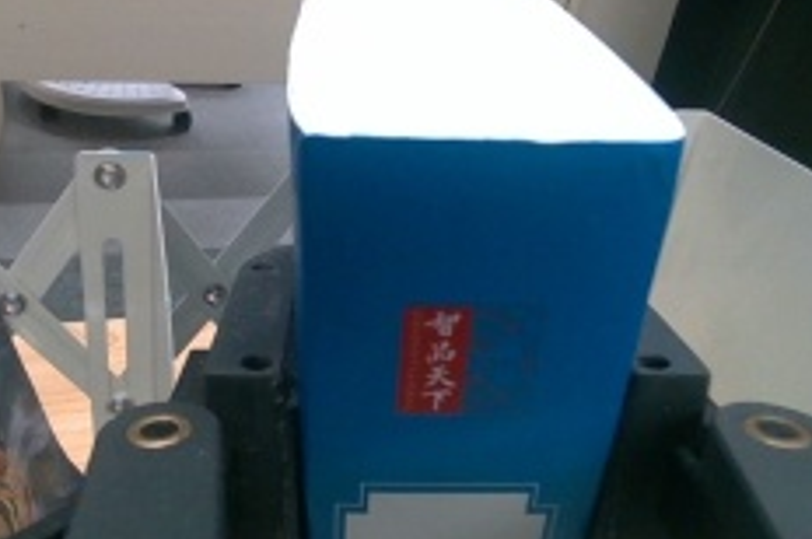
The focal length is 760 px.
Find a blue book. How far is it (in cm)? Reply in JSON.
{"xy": [474, 162], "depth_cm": 6.0}
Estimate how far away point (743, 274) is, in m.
0.27
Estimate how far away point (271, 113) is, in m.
2.16
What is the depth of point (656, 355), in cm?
7.8
